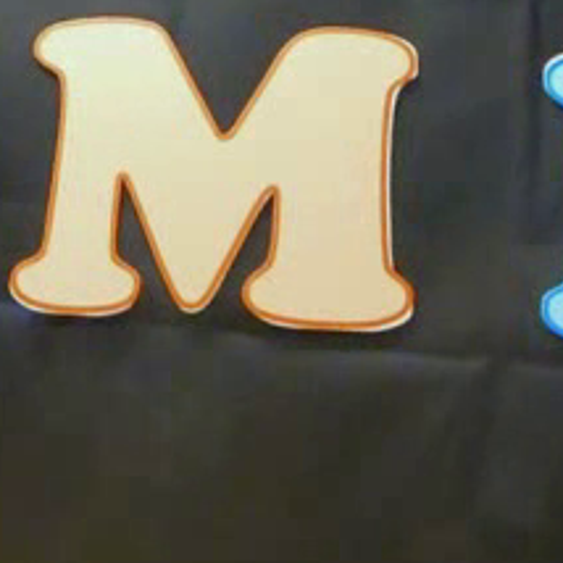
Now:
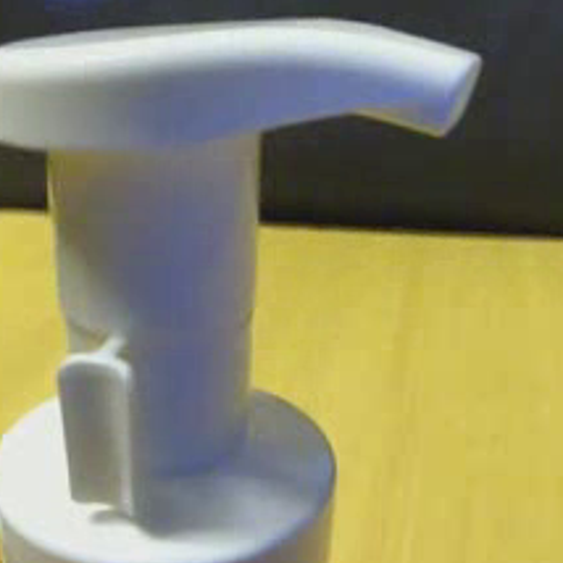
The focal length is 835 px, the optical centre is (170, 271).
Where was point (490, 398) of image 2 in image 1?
out of view
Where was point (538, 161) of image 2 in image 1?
out of view
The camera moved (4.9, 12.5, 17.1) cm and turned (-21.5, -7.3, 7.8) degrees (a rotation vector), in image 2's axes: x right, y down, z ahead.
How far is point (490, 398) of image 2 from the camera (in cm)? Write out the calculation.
Match in image 1: out of view, so can't triangulate
Depth ≈ 43.0 cm
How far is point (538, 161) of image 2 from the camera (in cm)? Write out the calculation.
Match in image 1: out of view, so can't triangulate
Depth ≈ 59.5 cm
